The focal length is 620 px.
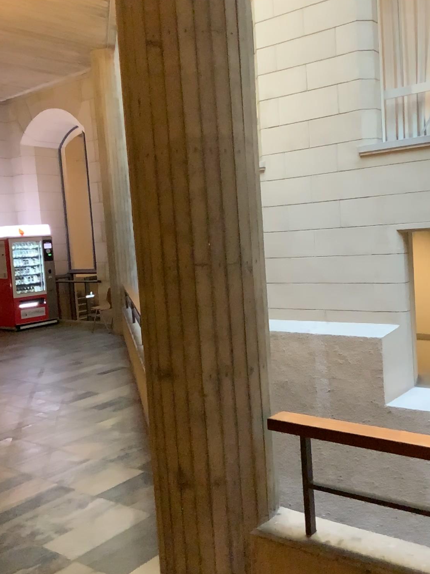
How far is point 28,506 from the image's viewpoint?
3.88 metres

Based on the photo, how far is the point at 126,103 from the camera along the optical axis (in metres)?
2.41

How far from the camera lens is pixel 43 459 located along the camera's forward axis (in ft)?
15.2

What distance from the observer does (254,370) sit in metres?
2.47

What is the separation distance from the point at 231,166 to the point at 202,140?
0.48ft

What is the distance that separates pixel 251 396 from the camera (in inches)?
97.2

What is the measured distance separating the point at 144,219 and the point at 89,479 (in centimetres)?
248

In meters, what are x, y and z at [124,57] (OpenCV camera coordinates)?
(-0.36, -0.90, 2.39)

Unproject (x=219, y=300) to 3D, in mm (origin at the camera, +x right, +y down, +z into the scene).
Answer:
(17, 51, 2358)

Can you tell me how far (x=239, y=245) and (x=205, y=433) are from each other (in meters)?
0.74

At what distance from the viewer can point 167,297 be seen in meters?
2.39

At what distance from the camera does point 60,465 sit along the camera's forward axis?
14.8 ft

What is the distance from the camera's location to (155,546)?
8.74 ft

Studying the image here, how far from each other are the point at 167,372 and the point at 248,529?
2.35 ft

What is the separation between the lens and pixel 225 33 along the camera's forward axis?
7.55 ft

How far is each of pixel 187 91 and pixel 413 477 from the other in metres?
1.59

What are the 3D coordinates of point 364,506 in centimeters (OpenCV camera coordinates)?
(55, 80, 227)

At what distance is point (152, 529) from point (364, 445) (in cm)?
161
